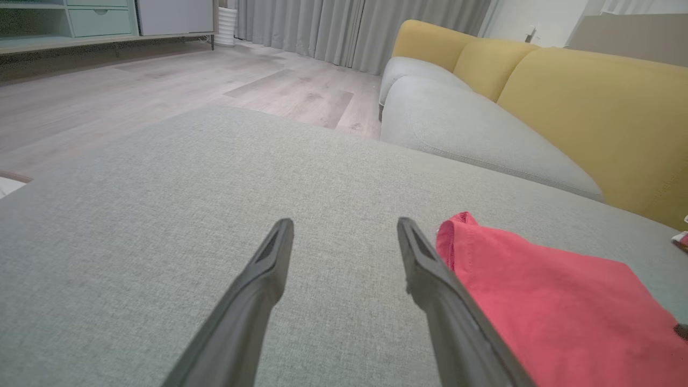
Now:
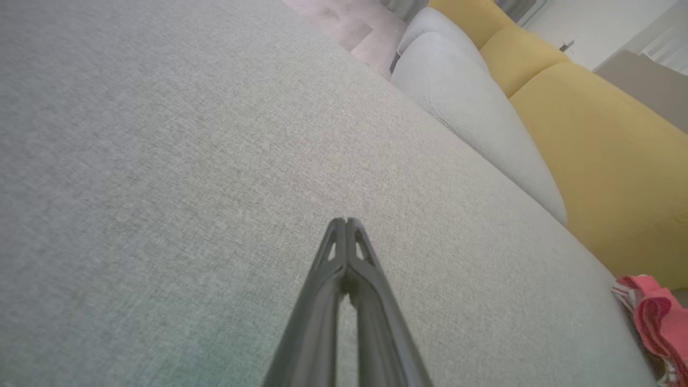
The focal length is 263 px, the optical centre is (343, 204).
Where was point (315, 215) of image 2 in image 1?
[330, 269]
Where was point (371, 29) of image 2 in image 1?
[351, 94]
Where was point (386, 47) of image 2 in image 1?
[369, 103]
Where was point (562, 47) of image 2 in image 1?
[527, 38]
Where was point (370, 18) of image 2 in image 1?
[348, 85]
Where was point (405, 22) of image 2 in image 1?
[379, 76]
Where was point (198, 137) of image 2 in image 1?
[231, 240]
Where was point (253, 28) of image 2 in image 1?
[251, 146]
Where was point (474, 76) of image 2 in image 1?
[452, 98]
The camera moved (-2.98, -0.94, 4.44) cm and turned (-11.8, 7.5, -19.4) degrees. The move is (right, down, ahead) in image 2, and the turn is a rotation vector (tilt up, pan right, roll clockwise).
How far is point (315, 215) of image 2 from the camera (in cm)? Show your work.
Same point in image 1: (330, 269)
Lens distortion: small
Without the rotation = (330, 269) rotated by (11.8, -7.5, 19.4) degrees = (285, 202)
Parallax in x = 285 − 315 = -30 px
Pixels from centre = 285 − 343 = -58 px
Depth = (focal length × move right − pixels from centre × move ahead) / parallax = (263 × (-2.98) − (-58) × 4.44) / (-30) = (-783.74 − (-257.52)) / (-30) = -526.22 / (-30) = 17.5 cm
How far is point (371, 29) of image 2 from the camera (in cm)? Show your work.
Same point in image 1: (351, 94)
Lens distortion: small
Without the rotation = (351, 94) rotated by (11.8, -7.5, 19.4) degrees = (366, 29)
Parallax in x = 366 − 371 = -5 px, too small to triangulate
Depth ≈ 200.8 cm
